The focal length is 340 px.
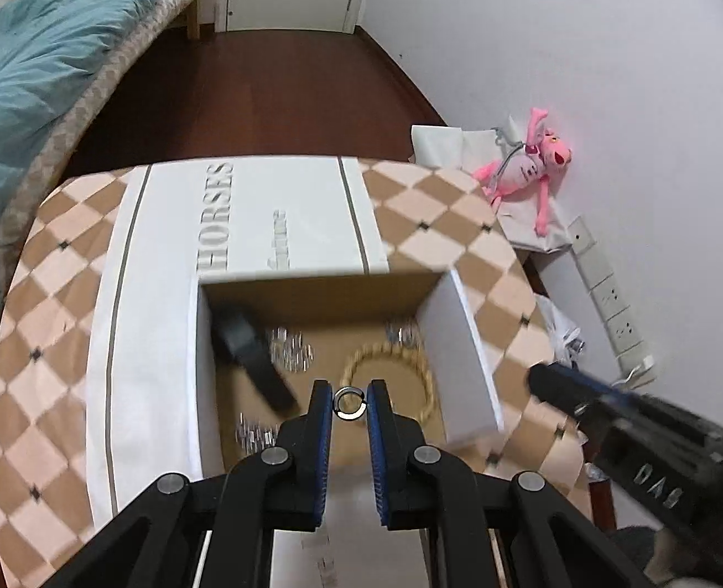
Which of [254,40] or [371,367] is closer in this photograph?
[371,367]

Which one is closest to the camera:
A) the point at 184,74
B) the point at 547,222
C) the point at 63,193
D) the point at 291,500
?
the point at 291,500

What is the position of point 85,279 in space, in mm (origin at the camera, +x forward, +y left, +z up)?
(237, 253, 15)

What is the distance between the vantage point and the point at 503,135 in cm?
88.0

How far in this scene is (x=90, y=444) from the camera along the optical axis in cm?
17.6

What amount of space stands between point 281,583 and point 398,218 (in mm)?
349

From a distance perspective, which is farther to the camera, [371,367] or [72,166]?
[72,166]

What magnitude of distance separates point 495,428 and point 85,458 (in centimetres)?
29.4

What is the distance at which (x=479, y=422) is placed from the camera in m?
0.208

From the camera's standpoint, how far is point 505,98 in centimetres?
87.3

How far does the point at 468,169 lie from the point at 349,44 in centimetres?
154.8

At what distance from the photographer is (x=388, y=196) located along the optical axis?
14.55 inches

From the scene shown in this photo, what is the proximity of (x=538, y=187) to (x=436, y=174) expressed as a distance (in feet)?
1.771

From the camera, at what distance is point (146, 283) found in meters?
0.253

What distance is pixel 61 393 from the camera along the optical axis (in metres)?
0.184

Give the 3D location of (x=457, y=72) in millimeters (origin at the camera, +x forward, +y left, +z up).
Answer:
(1060, -375, 844)

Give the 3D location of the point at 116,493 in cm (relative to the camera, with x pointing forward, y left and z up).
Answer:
(16.6, 17.5, -14.3)

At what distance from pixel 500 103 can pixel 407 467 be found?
3.751 feet

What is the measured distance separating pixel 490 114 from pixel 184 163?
3.279ft

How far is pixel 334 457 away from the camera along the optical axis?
0.224m

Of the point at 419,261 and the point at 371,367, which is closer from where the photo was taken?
the point at 371,367

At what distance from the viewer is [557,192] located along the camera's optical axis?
77.9 cm

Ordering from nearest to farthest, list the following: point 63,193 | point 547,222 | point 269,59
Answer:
point 63,193, point 547,222, point 269,59
